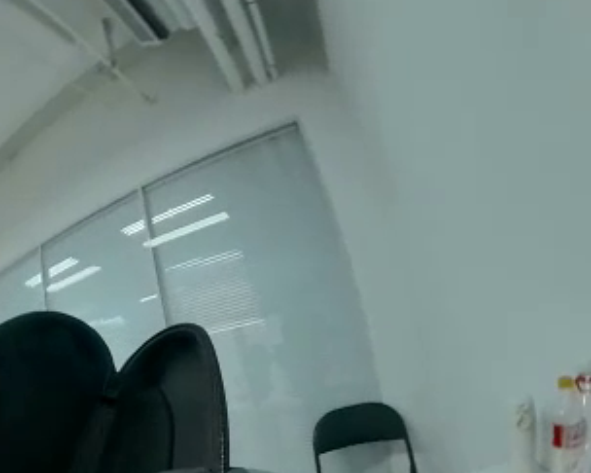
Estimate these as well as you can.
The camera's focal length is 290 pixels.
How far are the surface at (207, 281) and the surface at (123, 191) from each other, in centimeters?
94.2
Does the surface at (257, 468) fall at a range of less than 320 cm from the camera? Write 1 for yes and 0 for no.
1
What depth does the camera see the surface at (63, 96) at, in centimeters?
212.6
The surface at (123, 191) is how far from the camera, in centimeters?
189.5
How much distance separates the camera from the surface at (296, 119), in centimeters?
184.4
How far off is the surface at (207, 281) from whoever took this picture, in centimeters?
164.9
